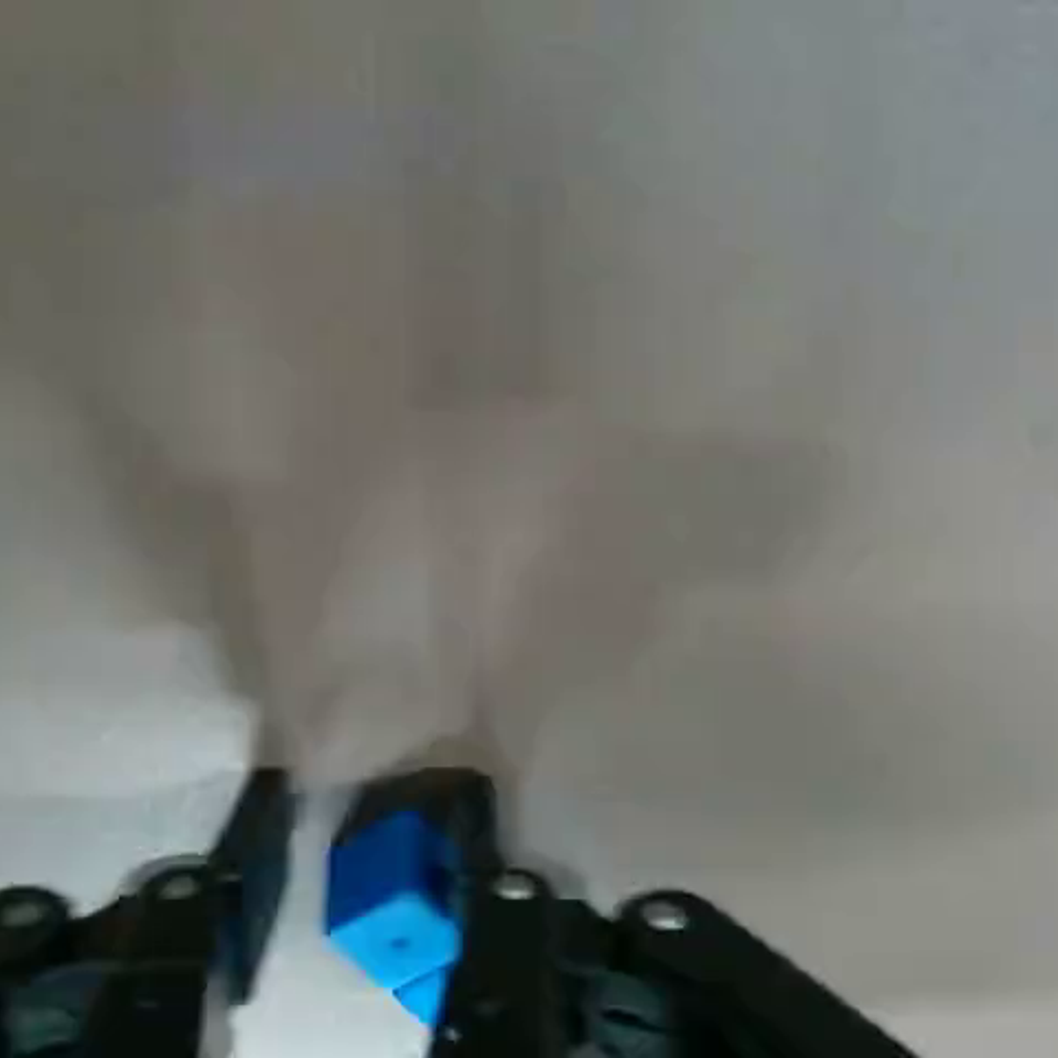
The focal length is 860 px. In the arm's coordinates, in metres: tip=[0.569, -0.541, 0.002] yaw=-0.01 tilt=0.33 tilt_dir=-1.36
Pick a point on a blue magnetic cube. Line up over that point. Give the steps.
Blue magnetic cube: pixel (393, 893)
Where the gripper would land: (377, 818)
Error right in the picture: about 0.003 m
Error up in the picture: about 0.005 m (as if seen from straight overhead; perspective puts the point's pixel below the landing spot)
Picture right, in the arm's axes = (cos(yaw), sin(yaw)) = (cos(-0.01), sin(-0.01)) = (1.000, -0.010)
Picture up, in the arm's axes = (-sin(yaw), cos(yaw)) = (0.010, 1.000)
Move = error right * picture right + error up * picture up = 0.003 * (1.000, -0.010) + 0.005 * (0.010, 1.000) = (0.003, 0.005) m
New position = tip + move = (0.569, -0.541) + (0.003, 0.005) = (0.572, -0.536) m
Distance to move = sqrt(0.003^2 + 0.005^2) = 0.006 m
Lined up before moving (within 0.02 m)? 0.006 < 0.02, so yes
